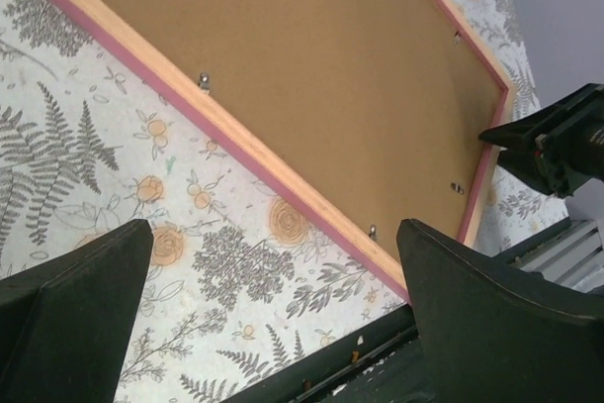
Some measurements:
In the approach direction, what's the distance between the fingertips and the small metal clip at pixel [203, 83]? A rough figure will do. 172 millimetres.
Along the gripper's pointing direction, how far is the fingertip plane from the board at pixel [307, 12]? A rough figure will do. 279 millimetres.
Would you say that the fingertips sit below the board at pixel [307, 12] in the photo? Yes.
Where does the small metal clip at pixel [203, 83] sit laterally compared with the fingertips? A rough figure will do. Left 58 millimetres.
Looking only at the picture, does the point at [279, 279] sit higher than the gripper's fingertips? No.
